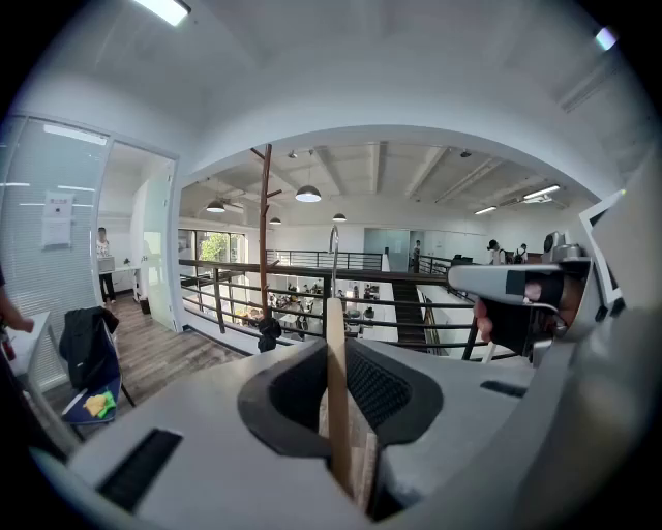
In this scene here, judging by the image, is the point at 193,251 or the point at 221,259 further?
the point at 221,259

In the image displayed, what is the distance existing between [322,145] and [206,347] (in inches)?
101.12

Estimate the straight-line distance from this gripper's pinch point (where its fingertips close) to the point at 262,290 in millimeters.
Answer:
795

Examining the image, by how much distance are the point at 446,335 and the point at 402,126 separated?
462.1cm

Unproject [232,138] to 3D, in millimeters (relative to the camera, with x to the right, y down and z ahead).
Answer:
(-1144, -1445, 1324)

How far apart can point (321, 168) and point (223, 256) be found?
515.8 cm

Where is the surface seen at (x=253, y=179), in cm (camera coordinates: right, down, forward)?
(-258.4, -279.8, 451.3)

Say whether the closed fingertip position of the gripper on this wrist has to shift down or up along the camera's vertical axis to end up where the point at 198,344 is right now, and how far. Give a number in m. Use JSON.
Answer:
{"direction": "down", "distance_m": 0.946}

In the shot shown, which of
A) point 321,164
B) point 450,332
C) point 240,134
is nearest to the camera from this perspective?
point 240,134

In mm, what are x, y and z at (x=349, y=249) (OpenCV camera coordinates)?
(751, -606, 6780)

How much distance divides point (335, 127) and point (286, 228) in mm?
6601

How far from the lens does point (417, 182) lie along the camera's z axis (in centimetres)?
463.3

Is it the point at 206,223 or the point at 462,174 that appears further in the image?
the point at 206,223

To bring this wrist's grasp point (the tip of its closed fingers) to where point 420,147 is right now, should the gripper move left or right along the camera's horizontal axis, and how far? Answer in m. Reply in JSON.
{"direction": "right", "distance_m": 2.205}

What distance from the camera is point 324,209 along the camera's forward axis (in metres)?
6.664

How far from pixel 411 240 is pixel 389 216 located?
1.445m

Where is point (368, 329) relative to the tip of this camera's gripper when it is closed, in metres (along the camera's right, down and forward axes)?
(1.399, 2.469, 5.525)

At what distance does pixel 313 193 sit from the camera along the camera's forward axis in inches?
112.15

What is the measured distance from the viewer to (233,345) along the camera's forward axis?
1483 mm

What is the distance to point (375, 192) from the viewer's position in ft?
19.592

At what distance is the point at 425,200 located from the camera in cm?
590.3

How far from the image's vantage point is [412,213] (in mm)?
6088

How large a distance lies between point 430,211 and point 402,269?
2.825m

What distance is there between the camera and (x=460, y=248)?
572.2 centimetres

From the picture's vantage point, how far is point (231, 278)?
6.037 metres

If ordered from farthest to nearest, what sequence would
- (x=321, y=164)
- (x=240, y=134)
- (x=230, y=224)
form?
(x=230, y=224) > (x=321, y=164) > (x=240, y=134)
